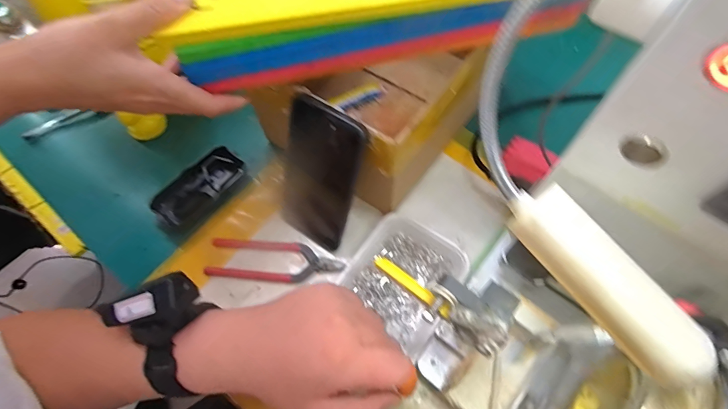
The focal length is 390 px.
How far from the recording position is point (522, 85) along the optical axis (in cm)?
49.0

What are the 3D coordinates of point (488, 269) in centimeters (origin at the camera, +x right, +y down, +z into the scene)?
(12.5, 6.6, 39.7)

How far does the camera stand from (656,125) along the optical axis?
7.51 inches

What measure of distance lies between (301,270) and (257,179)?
12.9 cm

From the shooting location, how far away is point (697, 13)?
5.80 inches

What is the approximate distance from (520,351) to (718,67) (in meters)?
0.28

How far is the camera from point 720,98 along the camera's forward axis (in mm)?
163

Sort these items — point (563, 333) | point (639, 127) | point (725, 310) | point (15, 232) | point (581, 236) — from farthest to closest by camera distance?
point (15, 232) → point (725, 310) → point (563, 333) → point (639, 127) → point (581, 236)

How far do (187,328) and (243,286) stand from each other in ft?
0.35

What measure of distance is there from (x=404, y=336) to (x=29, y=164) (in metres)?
0.53

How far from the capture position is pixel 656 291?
0.14 m

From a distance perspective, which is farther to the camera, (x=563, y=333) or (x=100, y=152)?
(x=100, y=152)

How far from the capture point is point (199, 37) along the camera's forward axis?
0.938 feet

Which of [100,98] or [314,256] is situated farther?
[314,256]

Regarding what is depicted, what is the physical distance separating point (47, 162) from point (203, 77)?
370 mm

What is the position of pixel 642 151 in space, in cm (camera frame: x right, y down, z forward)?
(14.3, -2.7, 20.3)

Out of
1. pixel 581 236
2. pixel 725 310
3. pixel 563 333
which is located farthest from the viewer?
pixel 725 310

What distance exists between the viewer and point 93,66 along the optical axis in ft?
0.84

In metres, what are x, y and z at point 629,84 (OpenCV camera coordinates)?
(0.126, -0.057, 0.187)

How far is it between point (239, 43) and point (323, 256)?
0.733 ft

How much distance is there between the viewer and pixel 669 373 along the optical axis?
0.439 feet

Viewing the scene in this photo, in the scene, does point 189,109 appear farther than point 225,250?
No

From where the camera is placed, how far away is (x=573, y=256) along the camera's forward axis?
14.3 centimetres
